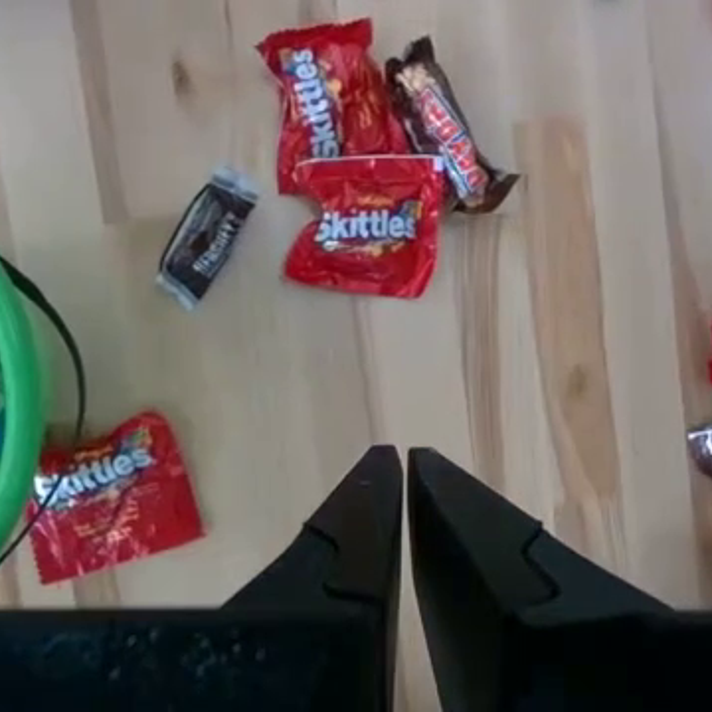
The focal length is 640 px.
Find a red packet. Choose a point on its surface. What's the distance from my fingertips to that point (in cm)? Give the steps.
Where the fingertips would meet: pixel (407, 474), depth ≈ 11.0 cm
Red packet: pixel (119, 515), depth ≈ 32.2 cm
Forward = object depth - fingertip depth = 32.2 - 11.0 = 21.2 cm
Right of the fingertips ≈ -12.5 cm
Down from the fingertips ≈ 5.8 cm
Straight-line distance = sqrt(forward^2 + right^2 + down^2) = sqrt(21.2^2 + (-12.5)^2 + 5.8^2) = 25.3 cm
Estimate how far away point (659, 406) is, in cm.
37.2
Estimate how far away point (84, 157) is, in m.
0.316
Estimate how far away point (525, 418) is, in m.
0.360
